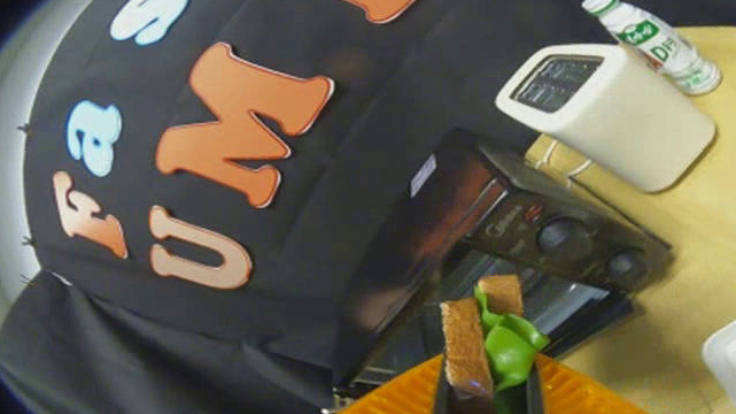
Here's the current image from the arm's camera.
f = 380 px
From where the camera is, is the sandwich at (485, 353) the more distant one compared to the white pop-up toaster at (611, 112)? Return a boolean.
false

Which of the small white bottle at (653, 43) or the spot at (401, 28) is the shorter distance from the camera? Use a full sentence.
Of the small white bottle at (653, 43) and the spot at (401, 28), nearest the camera position is the small white bottle at (653, 43).

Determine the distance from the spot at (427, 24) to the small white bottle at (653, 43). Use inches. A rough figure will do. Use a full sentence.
The Euclidean distance from the spot at (427, 24) to the small white bottle at (653, 43) measures 15 in.

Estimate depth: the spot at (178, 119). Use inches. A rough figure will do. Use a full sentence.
In this image, the depth of the spot at (178, 119) is roughly 27 in.

